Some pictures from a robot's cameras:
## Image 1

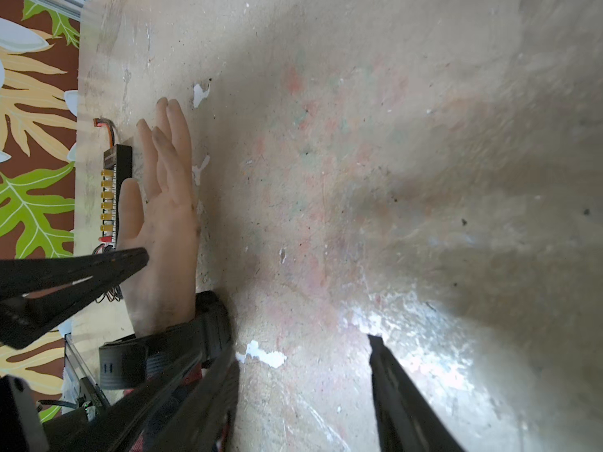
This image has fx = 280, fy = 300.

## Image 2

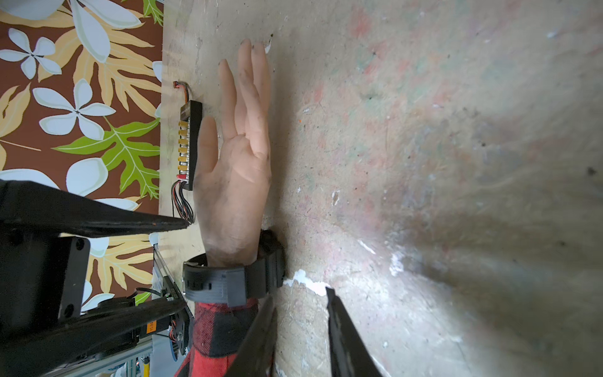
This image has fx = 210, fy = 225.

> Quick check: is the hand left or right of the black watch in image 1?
right
